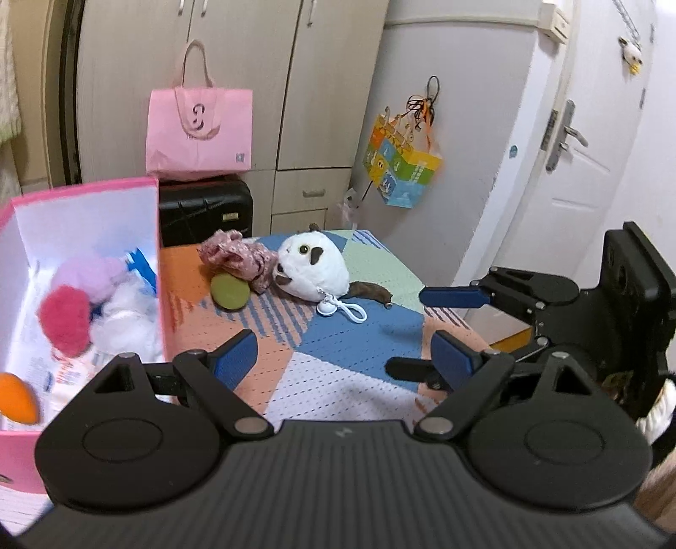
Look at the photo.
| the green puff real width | 4 centimetres |
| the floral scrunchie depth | 27 centimetres |
